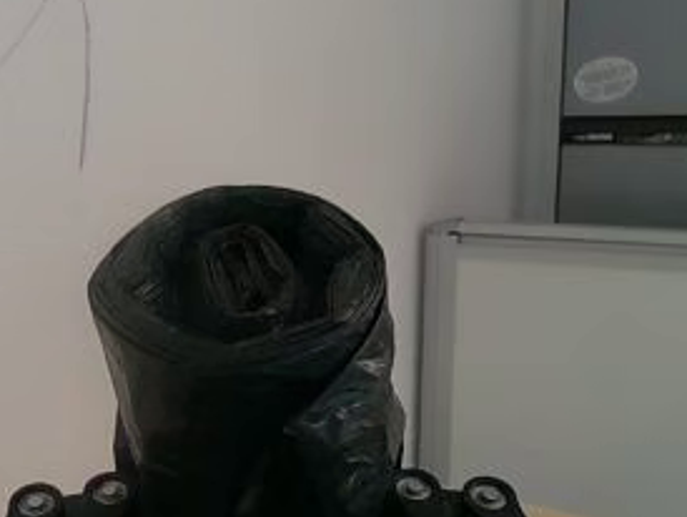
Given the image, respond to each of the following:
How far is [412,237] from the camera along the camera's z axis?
97.5 centimetres

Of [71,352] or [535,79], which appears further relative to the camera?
[535,79]

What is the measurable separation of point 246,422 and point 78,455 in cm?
45.4

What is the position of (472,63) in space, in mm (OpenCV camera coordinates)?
(132, -202, 1076)

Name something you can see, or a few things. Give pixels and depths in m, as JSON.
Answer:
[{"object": "thin dark scribble", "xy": [86, 16], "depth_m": 0.512}]

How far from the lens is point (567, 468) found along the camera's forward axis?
0.946 meters

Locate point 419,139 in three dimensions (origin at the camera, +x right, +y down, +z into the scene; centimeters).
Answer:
(6.9, -11.1, 95.8)

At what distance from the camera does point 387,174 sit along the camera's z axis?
2.939 ft

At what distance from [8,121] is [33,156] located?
25 millimetres

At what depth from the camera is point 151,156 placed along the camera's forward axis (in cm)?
58.0

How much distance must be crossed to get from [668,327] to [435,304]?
207mm

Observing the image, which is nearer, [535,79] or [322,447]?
[322,447]

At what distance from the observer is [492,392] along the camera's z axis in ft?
3.156

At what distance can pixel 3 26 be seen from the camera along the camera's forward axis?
46.4 centimetres

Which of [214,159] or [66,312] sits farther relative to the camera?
[214,159]

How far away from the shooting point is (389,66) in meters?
0.872

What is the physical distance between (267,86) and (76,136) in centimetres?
19.1

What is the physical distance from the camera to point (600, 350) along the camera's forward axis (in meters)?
0.926
